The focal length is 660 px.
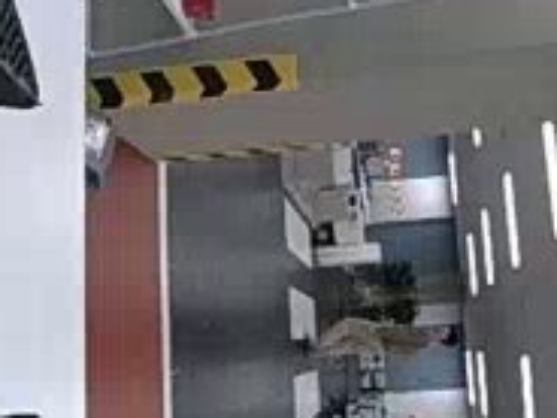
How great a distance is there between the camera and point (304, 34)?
2.28 meters

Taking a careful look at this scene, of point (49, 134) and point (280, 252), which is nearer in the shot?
point (49, 134)

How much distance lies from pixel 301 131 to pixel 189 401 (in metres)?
1.62

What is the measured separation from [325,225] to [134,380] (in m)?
6.76

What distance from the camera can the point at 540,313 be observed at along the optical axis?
24.065 feet

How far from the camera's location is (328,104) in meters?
2.51

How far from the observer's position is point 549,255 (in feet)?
22.27

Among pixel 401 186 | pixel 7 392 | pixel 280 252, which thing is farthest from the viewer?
pixel 401 186

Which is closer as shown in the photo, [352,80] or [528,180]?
[352,80]

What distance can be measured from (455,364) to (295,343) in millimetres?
6209

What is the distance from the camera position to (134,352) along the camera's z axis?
2.90 m

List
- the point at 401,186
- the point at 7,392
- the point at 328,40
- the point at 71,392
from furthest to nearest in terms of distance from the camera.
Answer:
the point at 401,186 > the point at 328,40 > the point at 71,392 > the point at 7,392

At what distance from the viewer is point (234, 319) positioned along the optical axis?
14.986 feet

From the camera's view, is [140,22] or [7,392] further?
[140,22]

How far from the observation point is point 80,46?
62.3 centimetres

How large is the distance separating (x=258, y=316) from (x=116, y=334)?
2.63 metres

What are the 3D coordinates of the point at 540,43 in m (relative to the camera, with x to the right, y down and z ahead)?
(0.840, -0.526, 2.122)

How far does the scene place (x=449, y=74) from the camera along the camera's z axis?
2302mm

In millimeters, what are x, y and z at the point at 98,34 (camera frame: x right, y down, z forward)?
(-638, -614, 2397)

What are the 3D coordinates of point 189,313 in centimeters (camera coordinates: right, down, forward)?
(-49.6, 58.7, 365.4)

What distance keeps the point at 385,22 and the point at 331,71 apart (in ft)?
0.79

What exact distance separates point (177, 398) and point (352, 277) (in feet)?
27.53

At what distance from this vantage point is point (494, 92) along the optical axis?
2.48m
